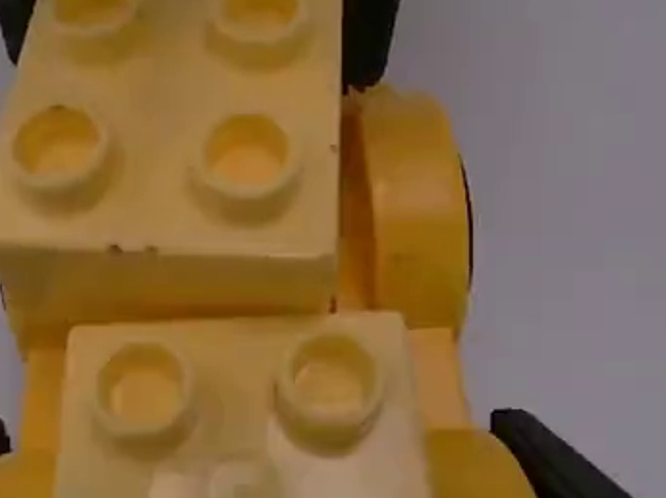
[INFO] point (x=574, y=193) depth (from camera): 13.0 cm
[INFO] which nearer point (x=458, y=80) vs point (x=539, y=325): Point (x=539, y=325)
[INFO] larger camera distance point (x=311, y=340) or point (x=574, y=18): Point (x=574, y=18)
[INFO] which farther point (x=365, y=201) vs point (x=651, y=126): Point (x=651, y=126)
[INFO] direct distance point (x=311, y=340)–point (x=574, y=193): 7.8 cm
